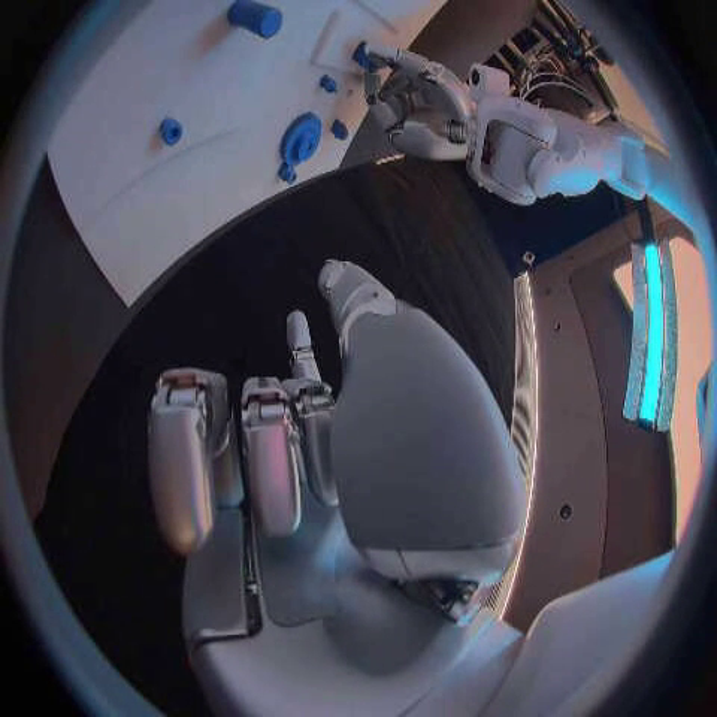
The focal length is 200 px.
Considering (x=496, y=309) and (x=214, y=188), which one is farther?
(x=496, y=309)

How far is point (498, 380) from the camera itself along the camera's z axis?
115.8cm

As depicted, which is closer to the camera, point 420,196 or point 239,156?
point 239,156

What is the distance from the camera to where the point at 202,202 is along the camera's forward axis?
0.15 metres

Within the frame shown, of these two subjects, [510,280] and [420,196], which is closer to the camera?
[420,196]

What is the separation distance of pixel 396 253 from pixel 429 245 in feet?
1.00

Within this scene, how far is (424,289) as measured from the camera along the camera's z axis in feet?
2.94

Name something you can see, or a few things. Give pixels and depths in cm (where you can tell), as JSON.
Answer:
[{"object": "board", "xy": [135, 166]}, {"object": "table", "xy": [418, 209], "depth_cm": 101.5}]

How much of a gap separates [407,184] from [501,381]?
122.1cm

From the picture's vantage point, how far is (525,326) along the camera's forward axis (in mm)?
1486

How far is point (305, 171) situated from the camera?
10.24 inches

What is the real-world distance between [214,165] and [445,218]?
1.46 meters

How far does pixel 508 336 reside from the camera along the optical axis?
139.5 centimetres

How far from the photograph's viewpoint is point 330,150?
26.2 centimetres

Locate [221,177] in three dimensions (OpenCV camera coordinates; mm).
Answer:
(-133, -147, 145)

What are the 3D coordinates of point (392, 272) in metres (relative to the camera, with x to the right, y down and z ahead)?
(0.160, -0.283, 0.793)

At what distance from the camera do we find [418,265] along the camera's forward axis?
905 mm

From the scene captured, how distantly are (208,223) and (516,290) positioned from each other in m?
2.54
